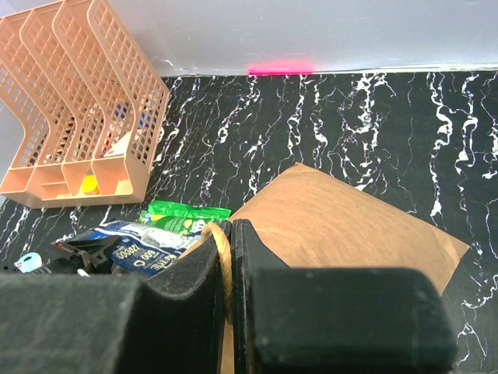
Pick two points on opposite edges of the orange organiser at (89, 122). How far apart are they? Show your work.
Physical span ≈ 36.5 cm
Opposite edges: (5, 104), (166, 104)
Span in pixels = 166 − 5 = 161 px
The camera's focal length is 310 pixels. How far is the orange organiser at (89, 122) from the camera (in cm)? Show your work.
Depth = focal length × physical span / span in pixels = 310 × 36.5 / 161 = 70.3 cm
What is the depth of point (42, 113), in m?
0.704
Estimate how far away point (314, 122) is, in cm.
63.1
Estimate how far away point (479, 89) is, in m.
0.561
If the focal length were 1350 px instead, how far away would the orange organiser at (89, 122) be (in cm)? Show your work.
Depth = focal length × physical span / span in pixels = 1350 × 36.5 / 161 = 306.1 cm
